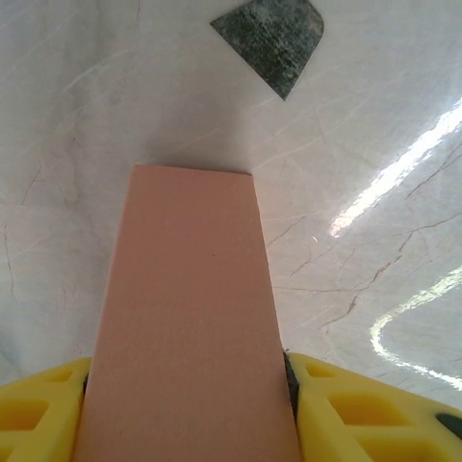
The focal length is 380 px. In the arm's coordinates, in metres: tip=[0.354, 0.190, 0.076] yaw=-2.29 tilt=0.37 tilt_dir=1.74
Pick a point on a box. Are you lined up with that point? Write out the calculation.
Box: at (188, 326)
Where the gripper would land: (228, 209)
Error right in the picture ≈ 0.000 m
Error up in the picture ≈ 0.017 m, ignoring height (the point only appears below the landing spot because of the viewpoint)
Picture right, in the arm's axes = (cos(yaw), sin(yaw)) = (cos(-2.29), sin(-2.29)) = (-0.659, -0.752)
Picture up, in the arm's axes = (-sin(yaw), cos(yaw)) = (0.752, -0.659)
Move = error right × picture right + error up × picture up = 0.000 × (-0.659, -0.752) + 0.017 × (0.752, -0.659) = (0.013, -0.011) m
Target = tip + move = (0.354, 0.190) + (0.013, -0.011) = (0.367, 0.179) m
Length of the move = √(0.013² + (-0.011)²) = 0.017 m
Lined up (within 0.02 m)? 0.017 < 0.02, so yes
